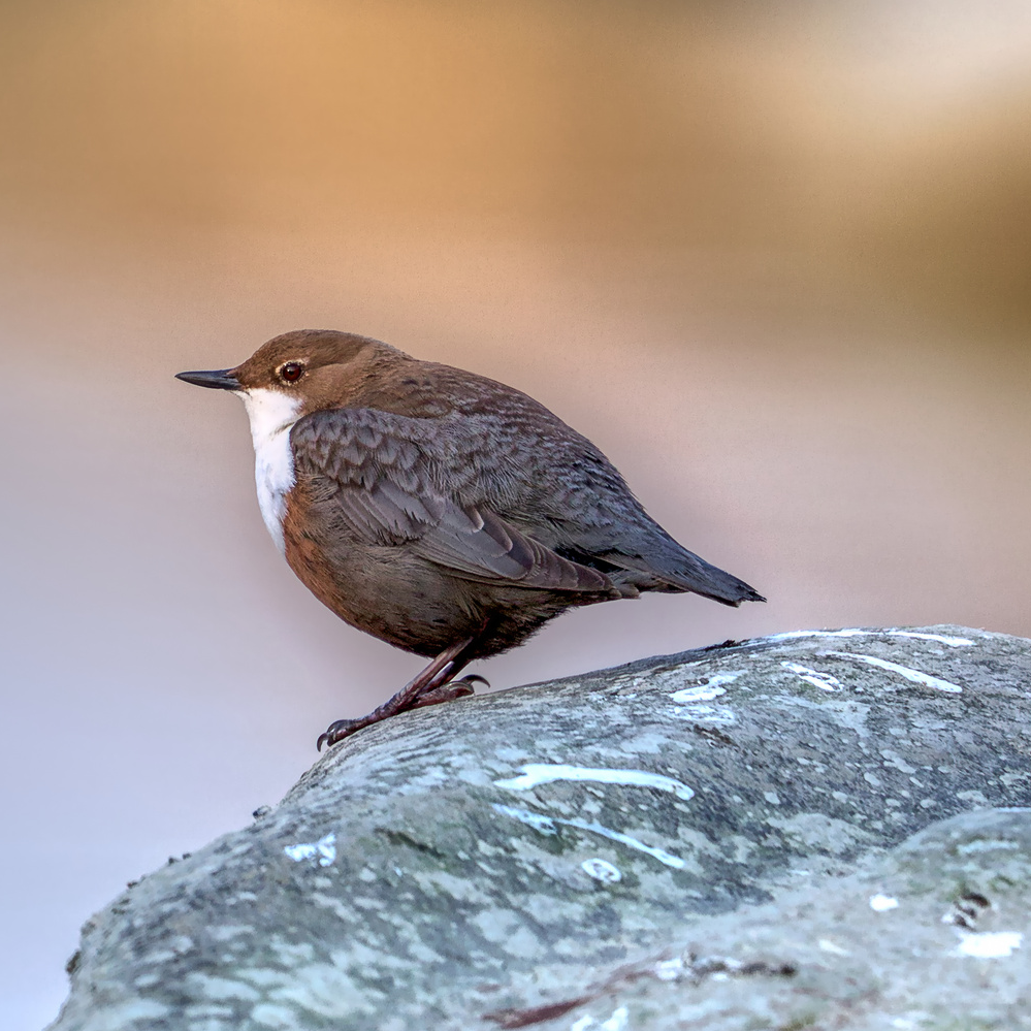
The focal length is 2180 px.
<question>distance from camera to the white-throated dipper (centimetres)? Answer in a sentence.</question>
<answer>By my estimate, the white-throated dipper is 54.7 centimetres from the camera.</answer>
